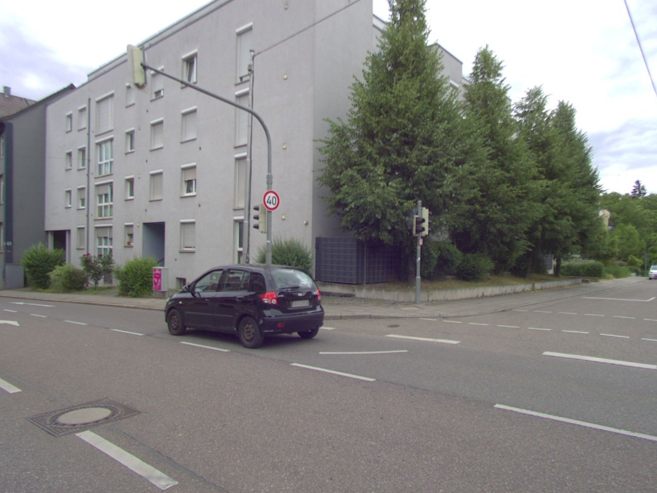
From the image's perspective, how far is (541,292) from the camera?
927 inches

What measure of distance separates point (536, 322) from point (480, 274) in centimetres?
907

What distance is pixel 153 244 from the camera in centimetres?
2623

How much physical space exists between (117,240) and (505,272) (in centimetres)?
2277

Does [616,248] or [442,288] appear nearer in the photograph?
[442,288]

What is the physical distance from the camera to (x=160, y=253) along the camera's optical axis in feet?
86.9

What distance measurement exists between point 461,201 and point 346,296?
9.09 metres

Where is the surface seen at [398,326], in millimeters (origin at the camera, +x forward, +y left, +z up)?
(10671, -1667, -1852)

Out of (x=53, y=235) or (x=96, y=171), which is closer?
(x=96, y=171)

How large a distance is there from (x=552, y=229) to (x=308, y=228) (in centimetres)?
1446

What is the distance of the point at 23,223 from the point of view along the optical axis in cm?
3520

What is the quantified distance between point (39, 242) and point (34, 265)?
25.2 feet

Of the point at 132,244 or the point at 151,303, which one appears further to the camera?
the point at 132,244

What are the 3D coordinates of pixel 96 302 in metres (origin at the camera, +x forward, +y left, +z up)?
(19.60, 10.19, -2.40)

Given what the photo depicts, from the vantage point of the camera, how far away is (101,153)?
1190 inches

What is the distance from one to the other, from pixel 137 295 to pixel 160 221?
203 inches

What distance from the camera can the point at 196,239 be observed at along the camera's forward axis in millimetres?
21989

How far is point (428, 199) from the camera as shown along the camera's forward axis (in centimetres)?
1510

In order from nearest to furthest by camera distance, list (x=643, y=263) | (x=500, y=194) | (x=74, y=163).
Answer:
(x=500, y=194), (x=74, y=163), (x=643, y=263)

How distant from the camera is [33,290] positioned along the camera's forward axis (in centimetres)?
3010

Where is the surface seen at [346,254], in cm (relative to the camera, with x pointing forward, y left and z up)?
(1622, -67, -29)

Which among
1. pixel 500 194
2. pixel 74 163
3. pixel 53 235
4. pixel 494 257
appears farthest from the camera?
pixel 53 235

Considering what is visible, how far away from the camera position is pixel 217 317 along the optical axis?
8.47 m
